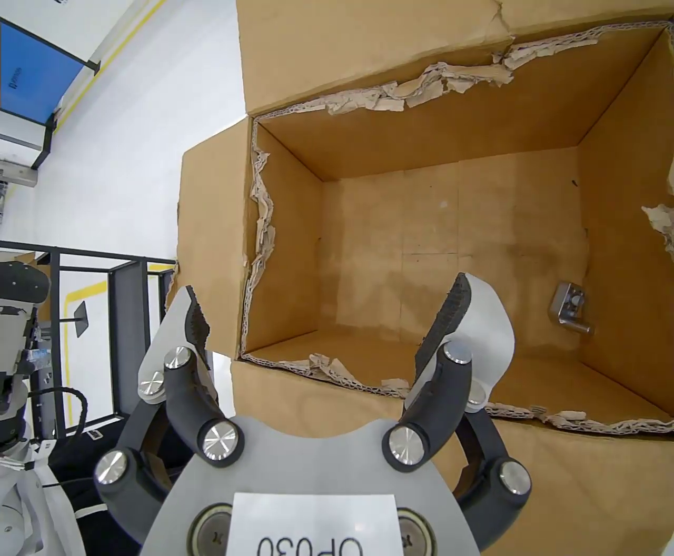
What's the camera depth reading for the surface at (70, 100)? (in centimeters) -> The camera sees the surface at (70, 100) at a depth of 287.6 centimetres.
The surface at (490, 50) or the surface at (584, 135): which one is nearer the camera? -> Of the surface at (490, 50) and the surface at (584, 135), the one in front from the camera's view is the surface at (490, 50).
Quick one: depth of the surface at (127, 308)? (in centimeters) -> Measured from the camera, the surface at (127, 308) is 115.9 centimetres away.
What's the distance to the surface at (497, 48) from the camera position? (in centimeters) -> The surface at (497, 48) has a depth from the camera of 15.0 centimetres.
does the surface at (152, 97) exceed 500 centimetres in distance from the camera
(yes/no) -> no
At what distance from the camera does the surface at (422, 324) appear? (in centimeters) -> Measured from the camera, the surface at (422, 324) is 30.2 centimetres away.
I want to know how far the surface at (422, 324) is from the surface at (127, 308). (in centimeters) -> The surface at (422, 324) and the surface at (127, 308) are 133.9 centimetres apart.
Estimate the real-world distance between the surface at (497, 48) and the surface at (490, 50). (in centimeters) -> A string stretched from the surface at (497, 48) to the surface at (490, 50) would measure 0.5 centimetres.
